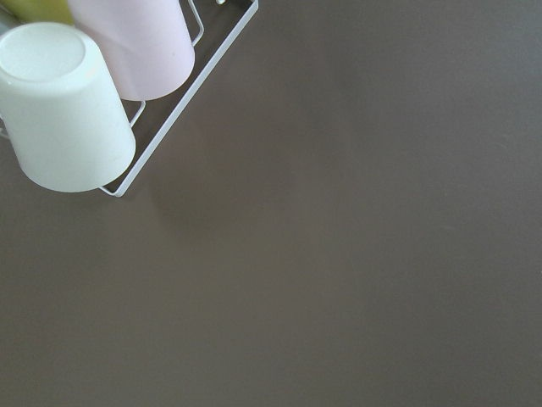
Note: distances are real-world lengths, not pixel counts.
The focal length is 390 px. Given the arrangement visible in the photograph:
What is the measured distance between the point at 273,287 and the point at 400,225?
0.126 meters

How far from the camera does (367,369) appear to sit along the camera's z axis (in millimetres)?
336

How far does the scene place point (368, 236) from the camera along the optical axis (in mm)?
348

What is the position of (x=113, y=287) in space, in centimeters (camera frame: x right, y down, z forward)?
(-13.7, 7.1, 34.2)

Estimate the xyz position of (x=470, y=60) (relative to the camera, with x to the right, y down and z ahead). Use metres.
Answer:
(0.186, -0.135, 0.366)

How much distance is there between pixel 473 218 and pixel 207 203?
0.237 meters

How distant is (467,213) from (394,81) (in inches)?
5.37

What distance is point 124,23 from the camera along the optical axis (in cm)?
21.6

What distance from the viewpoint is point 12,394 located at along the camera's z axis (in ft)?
1.089

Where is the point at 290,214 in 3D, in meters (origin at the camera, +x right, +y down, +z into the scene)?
(0.017, 0.008, 0.350)

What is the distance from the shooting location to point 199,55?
36.5 centimetres

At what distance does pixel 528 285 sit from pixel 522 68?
200mm

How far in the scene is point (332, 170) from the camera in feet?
1.164

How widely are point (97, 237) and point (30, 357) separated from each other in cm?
11.5

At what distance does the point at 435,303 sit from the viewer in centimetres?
34.3

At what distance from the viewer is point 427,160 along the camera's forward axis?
356 millimetres

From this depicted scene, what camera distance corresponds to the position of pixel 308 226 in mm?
349

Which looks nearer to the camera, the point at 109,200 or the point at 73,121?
the point at 73,121

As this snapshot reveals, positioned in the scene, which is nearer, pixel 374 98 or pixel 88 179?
pixel 88 179

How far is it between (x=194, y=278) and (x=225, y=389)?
0.097m

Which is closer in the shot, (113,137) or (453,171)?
(113,137)

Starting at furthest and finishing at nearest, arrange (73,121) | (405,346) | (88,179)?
1. (405,346)
2. (88,179)
3. (73,121)

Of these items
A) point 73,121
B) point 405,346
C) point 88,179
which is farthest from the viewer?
point 405,346
